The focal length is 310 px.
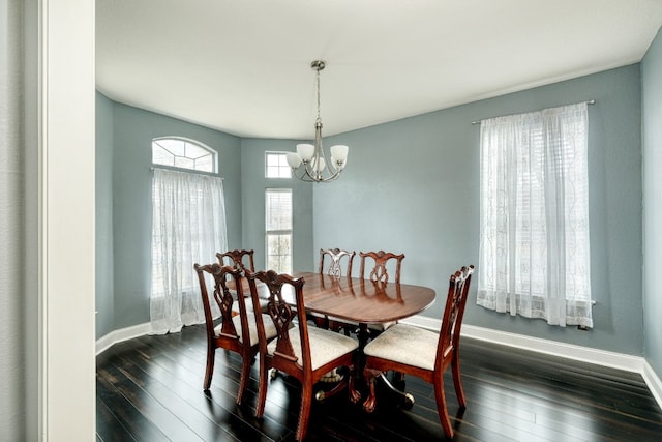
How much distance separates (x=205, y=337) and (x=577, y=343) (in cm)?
388

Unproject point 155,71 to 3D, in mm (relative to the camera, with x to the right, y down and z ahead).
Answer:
(-1595, -1355, 2814)

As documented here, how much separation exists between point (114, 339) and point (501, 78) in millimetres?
4921

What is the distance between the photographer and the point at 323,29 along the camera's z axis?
2.22 m

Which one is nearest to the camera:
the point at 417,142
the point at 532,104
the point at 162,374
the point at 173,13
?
the point at 173,13

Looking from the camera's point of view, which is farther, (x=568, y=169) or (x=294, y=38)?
(x=568, y=169)

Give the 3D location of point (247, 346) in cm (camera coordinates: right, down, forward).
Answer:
(-61, 91, 226)

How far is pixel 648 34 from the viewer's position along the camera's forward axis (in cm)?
232

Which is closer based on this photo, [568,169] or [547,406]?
[547,406]

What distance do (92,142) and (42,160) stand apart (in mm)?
155

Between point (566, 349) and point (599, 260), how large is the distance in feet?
3.02

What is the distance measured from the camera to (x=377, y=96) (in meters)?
3.46

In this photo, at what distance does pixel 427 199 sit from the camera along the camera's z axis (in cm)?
395

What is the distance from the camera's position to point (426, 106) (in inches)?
148

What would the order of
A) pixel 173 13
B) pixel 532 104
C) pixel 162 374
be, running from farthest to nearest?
pixel 532 104
pixel 162 374
pixel 173 13

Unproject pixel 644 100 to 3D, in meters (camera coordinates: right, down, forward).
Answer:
(2.68, -1.02, 2.64)

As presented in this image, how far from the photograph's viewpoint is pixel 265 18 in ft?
6.88

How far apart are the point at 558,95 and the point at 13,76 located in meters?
3.95

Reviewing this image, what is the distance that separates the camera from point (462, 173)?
12.1 feet

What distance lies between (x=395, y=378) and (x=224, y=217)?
10.3ft

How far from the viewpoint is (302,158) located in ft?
8.96

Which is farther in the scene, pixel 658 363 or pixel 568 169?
pixel 568 169

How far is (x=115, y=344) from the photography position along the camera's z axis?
342cm
